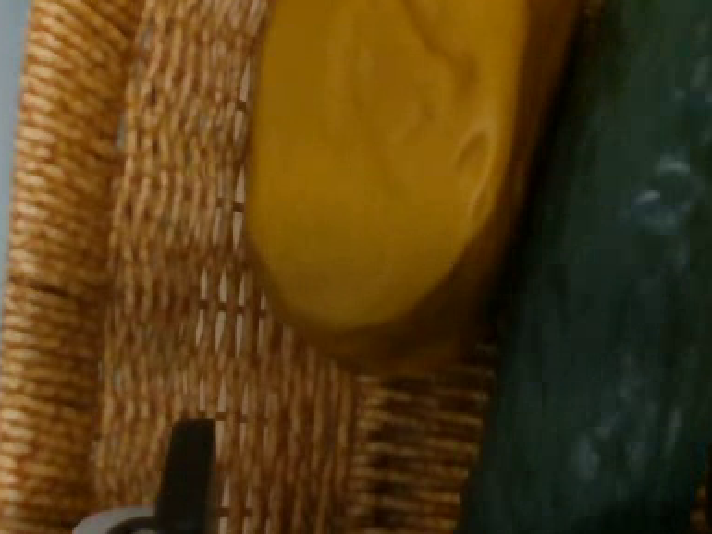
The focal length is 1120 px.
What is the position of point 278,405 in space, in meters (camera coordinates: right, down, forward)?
(-0.017, 0.030, 0.238)

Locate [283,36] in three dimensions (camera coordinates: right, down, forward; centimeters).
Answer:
(-1.2, -4.0, 19.4)

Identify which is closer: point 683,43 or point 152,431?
point 683,43

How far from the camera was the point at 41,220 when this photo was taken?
0.192 metres

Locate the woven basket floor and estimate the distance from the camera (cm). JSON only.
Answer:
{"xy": [167, 324], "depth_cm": 22.1}

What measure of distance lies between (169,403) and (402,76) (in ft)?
0.266

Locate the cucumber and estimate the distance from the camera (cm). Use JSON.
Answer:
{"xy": [655, 248], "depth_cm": 18.0}

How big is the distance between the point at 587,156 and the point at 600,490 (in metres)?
0.054

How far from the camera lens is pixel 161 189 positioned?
0.717ft

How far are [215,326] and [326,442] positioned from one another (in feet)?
0.117

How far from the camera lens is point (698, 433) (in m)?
0.180

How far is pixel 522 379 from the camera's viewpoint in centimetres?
18.6

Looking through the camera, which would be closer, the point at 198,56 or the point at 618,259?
the point at 618,259

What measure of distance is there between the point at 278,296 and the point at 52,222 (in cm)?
4.2

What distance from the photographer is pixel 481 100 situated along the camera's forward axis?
0.185 meters

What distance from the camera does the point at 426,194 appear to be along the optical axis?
0.187m

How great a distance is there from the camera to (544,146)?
0.652ft

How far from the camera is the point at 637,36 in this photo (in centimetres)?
18.8

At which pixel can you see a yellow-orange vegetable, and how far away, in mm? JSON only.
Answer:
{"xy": [396, 109], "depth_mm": 189}
